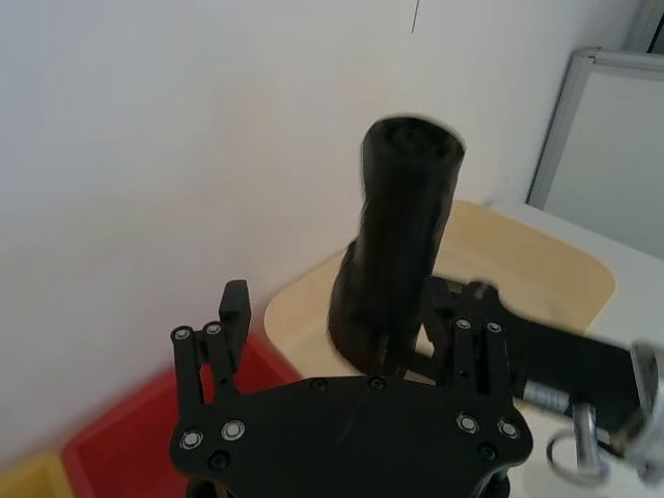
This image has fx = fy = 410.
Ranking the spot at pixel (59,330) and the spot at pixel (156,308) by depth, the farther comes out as the spot at pixel (156,308).
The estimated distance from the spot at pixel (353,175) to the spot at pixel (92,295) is 0.269m.
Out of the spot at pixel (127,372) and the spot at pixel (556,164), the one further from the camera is the spot at pixel (556,164).
